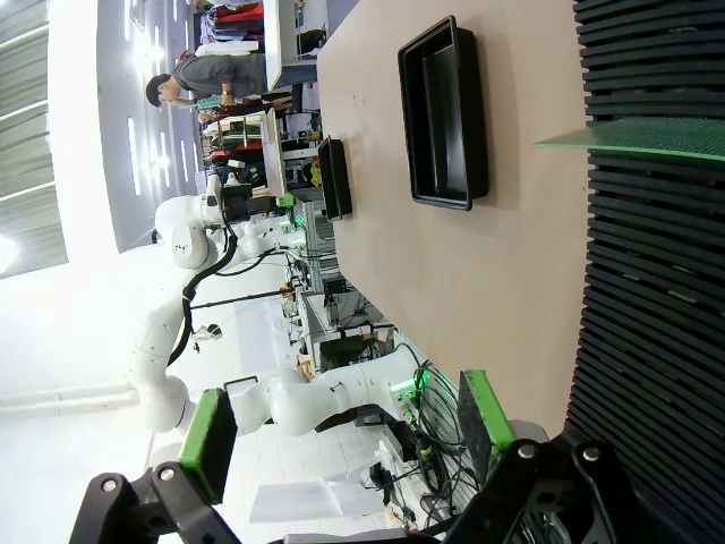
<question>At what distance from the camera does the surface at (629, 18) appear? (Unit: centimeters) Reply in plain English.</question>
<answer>From the viewpoint of this photo, the surface at (629, 18) is 16.2 cm away.</answer>
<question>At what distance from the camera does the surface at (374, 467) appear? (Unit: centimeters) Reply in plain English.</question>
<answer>From the viewpoint of this photo, the surface at (374, 467) is 130.9 cm away.</answer>
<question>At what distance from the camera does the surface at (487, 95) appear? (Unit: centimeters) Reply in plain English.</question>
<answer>From the viewpoint of this photo, the surface at (487, 95) is 35.0 cm away.</answer>
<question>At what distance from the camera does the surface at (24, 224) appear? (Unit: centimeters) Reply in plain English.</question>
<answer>From the viewpoint of this photo, the surface at (24, 224) is 327.1 cm away.</answer>
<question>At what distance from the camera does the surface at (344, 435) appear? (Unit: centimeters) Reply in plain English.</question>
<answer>From the viewpoint of this photo, the surface at (344, 435) is 367.4 cm away.</answer>
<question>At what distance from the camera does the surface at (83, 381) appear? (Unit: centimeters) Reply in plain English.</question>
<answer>From the viewpoint of this photo, the surface at (83, 381) is 394.1 cm away.</answer>
